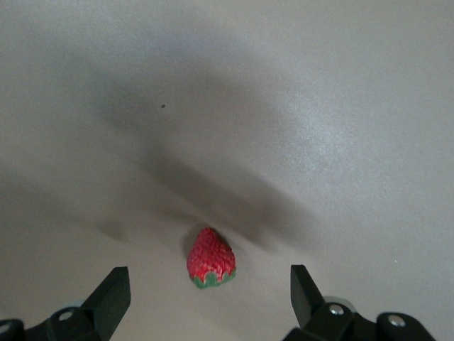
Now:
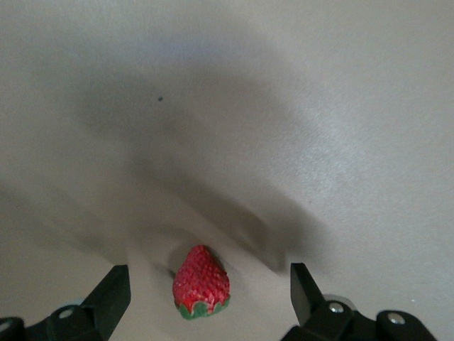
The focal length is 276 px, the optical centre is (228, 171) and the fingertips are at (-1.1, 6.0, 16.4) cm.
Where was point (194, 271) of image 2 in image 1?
[203, 248]
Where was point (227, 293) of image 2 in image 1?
[233, 265]
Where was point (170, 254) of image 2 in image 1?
[182, 237]
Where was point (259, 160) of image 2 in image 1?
[251, 150]
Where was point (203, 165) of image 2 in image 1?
[204, 159]
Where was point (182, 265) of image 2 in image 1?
[193, 244]
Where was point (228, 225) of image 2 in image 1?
[229, 210]
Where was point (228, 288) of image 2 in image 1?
[234, 261]
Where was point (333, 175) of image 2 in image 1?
[315, 158]
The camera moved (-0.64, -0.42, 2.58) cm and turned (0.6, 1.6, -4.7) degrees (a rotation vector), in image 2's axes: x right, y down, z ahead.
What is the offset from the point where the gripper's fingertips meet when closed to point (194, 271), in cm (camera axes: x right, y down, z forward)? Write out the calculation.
Match in image 1: (203, 248)
Lens distortion: small
Corrected for the turn = (203, 248) rotated by (-0.6, -1.6, 4.7) degrees = (189, 249)
Shift in y = 249 − 271 = -22 px
Pixels from centre = 249 − 171 = 78 px
Depth = (focal length × move down − pixels from centre × move ahead) / shift = (276 × (-0.42) − 78 × 2.58) / (-22) = (-115.92 − 201.24) / (-22) = -317.16 / (-22) = 14.4 cm
Right of the camera = (x − centre x) × depth / focal length = (194 − 228) × 14.4 / 276 = -1.8 cm
Down from the camera = (y − centre y) × depth / focal length = (271 − 171) × 14.4 / 276 = 5.2 cm
Offset = (right, down, depth) − fingertips = (-1.8, 5.2, 14.4) − (-1.1, 6.0, 16.4) = (-0.7, -0.8, -2.0) cm
Between the fingers? yes
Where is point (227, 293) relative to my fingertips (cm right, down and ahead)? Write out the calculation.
Match in image 1: (233, 265)
Lens distortion: small
Corrected for the turn = (233, 265) rotated by (-0.6, -1.6, 4.7) degrees = (217, 268)
Shift in y = 268 − 293 = -25 px
Pixels from centre = 268 − 171 = 97 px
Depth = (focal length × move down − pixels from centre × move ahead) / shift = (276 × (-0.42) − 97 × 2.58) / (-25) = (-115.92 − 250.26) / (-25) = -366.18 / (-25) = 14.6 cm
Right of the camera = (x − centre x) × depth / focal length = (227 − 228) × 14.6 / 276 = -0.1 cm
Down from the camera = (y − centre y) × depth / focal length = (293 − 171) × 14.6 / 276 = 6.5 cm
Offset = (right, down, depth) − fingertips = (-0.1, 6.5, 14.6) − (-1.1, 6.0, 16.4) = (1.0, 0.5, -1.8) cm
Between the fingers? yes
